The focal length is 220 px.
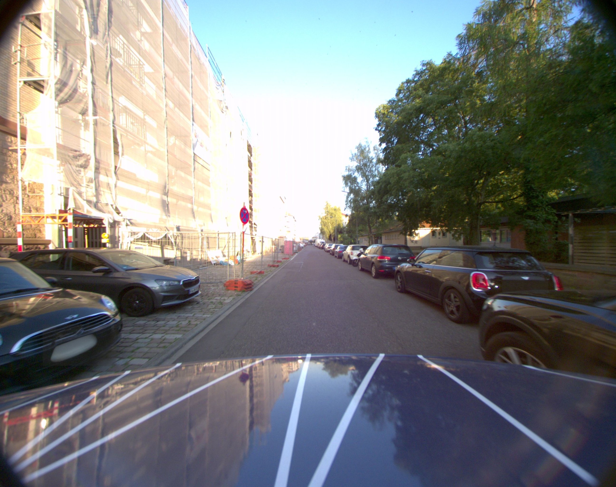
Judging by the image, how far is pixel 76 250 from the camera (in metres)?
7.84

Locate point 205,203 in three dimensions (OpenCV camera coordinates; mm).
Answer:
(-8778, -3609, 18305)

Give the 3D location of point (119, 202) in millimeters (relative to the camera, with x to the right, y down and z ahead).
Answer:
(-8818, -2016, 10046)

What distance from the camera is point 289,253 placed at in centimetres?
3108

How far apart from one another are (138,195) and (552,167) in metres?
16.2

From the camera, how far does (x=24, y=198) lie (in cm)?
688

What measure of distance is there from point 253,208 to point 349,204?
1426cm

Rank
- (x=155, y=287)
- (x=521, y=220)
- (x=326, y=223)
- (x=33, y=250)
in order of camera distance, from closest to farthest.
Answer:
1. (x=155, y=287)
2. (x=33, y=250)
3. (x=521, y=220)
4. (x=326, y=223)

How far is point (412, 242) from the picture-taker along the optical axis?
33256 millimetres

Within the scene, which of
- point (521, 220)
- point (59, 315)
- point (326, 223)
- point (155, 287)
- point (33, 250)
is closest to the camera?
point (59, 315)

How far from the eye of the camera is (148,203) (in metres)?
11.9

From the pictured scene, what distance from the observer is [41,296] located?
312 centimetres

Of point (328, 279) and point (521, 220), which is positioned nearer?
point (328, 279)

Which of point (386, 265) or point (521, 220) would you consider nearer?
point (386, 265)

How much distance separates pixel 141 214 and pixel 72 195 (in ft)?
10.9

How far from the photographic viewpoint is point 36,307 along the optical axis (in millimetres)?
2825

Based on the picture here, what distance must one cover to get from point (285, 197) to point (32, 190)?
229 feet

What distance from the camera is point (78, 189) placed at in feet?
27.3

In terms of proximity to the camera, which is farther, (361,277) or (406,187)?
(406,187)

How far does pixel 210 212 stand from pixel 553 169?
17427 millimetres

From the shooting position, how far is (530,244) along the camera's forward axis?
10631 millimetres

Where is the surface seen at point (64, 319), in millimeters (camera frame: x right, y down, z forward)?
(-2973, 892, 2625)

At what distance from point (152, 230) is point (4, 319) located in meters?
10.3
